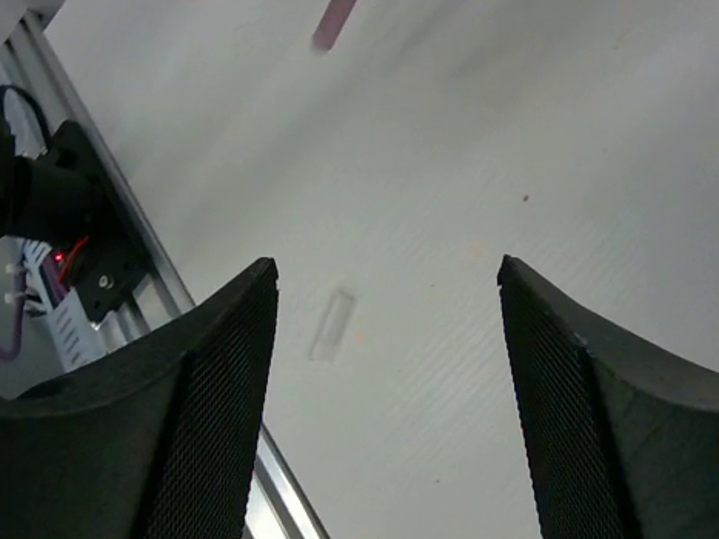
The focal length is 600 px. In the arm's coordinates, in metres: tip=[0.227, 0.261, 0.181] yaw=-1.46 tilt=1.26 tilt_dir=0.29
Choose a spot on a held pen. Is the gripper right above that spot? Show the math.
Held pen: at (336, 16)
Going straight down, the gripper lands at: (565, 339)
Offset right in the image ≈ -0.074 m
Offset up in the image ≈ 0.154 m
Image right, in the arm's axes = (cos(yaw), sin(yaw)) = (cos(-1.46), sin(-1.46)) = (0.111, -0.994)
Image up, in the arm's axes = (-sin(yaw), cos(yaw)) = (0.994, 0.111)
Move = offset right * image right + offset up * image up = -0.074 * (0.111, -0.994) + 0.154 * (0.994, 0.111) = (0.145, 0.091) m
New position = tip + move = (0.227, 0.261) + (0.145, 0.091) = (0.372, 0.352) m
Length of the move = sqrt(0.145^2 + 0.091^2) = 0.171 m
Lined up (within 0.02 m)? 0.171 >= 0.02, so no
